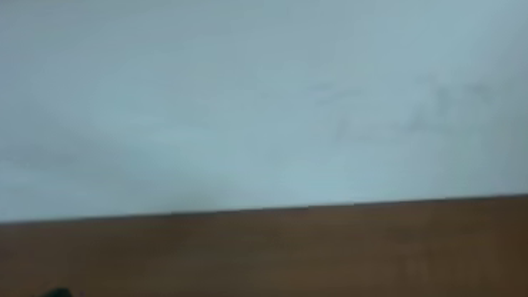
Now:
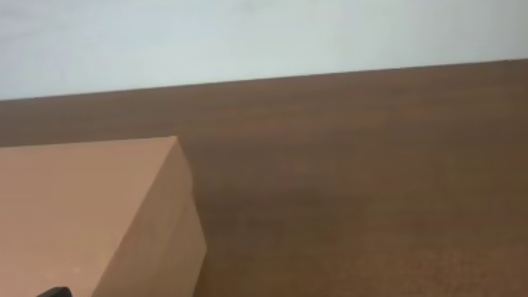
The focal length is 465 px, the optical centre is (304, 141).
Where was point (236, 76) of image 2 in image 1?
[264, 204]
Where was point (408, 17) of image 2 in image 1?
[415, 165]
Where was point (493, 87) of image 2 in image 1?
[486, 238]
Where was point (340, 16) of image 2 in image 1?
[356, 163]
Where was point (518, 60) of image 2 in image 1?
[510, 199]
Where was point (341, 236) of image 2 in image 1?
out of view
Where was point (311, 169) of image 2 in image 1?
out of view
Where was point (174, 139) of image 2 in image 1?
out of view
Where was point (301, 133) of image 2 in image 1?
[324, 290]
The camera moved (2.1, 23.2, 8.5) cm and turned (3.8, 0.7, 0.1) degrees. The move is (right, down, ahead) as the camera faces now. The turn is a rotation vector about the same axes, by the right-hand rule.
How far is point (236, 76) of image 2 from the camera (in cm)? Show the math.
Same point in image 1: (264, 204)
Lens distortion: small
Without the rotation = (264, 204) rotated by (-3.8, -0.7, -0.1) degrees = (258, 236)
Parallax in y = 236 - 76 = 160 px
Pixels from centre = 236 - 141 = 95 px
Depth = (focal length × move down - pixels from centre × move ahead) / parallax = (465 × 23.2 - 95 × 8.5) / 160 = (10788 - 807.5) / 160 = 9980.5 / 160 = 62.4 cm
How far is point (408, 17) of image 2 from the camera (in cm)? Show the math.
Same point in image 1: (415, 165)
Lens distortion: small
Without the rotation = (415, 165) rotated by (-3.8, -0.7, -0.1) degrees = (410, 196)
Parallax in y = 196 - 17 = 179 px
Pixels from centre = 196 - 141 = 55 px
Depth = (focal length × move down - pixels from centre × move ahead) / parallax = (465 × 23.2 - 55 × 8.5) / 179 = (10788 - 467.5) / 179 = 10320.5 / 179 = 57.7 cm
